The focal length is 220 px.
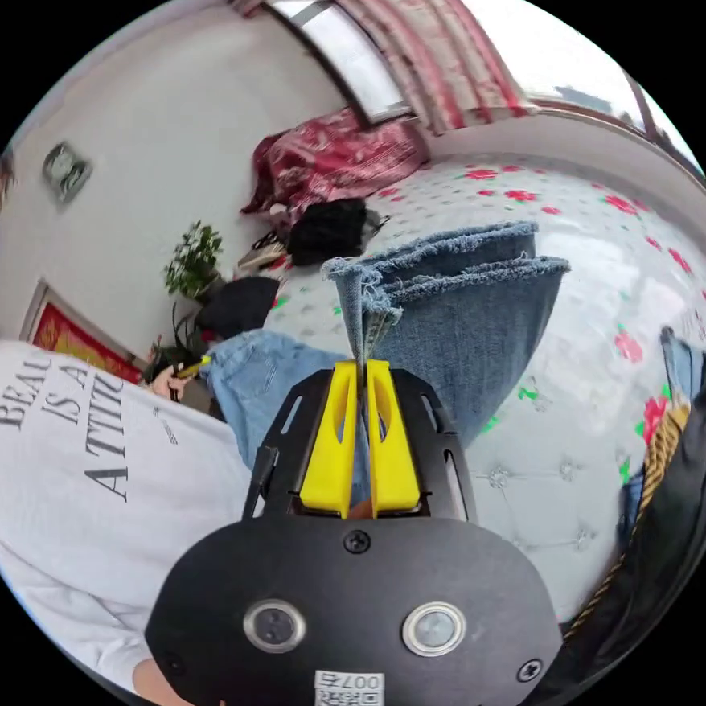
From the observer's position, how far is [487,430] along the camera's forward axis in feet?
1.067

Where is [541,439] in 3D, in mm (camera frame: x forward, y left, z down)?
(273, -308, 134)

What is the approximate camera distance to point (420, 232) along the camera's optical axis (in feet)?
2.546

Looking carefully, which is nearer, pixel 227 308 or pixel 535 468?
pixel 535 468

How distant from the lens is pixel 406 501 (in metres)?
0.055

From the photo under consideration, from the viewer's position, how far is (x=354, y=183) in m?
1.209

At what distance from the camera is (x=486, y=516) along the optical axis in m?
0.248

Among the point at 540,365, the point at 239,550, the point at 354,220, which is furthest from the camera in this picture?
the point at 354,220

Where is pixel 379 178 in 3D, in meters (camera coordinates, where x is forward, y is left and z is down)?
(1.235, -0.181, -1.153)

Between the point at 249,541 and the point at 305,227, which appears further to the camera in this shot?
the point at 305,227

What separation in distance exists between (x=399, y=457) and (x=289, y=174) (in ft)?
5.164

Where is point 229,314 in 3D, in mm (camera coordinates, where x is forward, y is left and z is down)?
(825, 496, -160)

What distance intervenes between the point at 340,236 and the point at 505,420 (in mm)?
790

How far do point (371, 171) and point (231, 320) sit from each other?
127.1 cm

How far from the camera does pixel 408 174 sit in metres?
1.298

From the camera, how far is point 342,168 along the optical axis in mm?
1134

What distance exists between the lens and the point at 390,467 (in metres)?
0.065

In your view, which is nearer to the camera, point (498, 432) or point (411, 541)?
point (411, 541)

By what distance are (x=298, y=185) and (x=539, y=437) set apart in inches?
61.69

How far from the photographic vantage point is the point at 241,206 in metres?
1.322

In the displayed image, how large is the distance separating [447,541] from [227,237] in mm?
1820

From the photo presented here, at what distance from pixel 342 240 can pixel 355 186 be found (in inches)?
30.24

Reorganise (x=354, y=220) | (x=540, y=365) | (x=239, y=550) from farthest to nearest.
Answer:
(x=354, y=220) → (x=540, y=365) → (x=239, y=550)
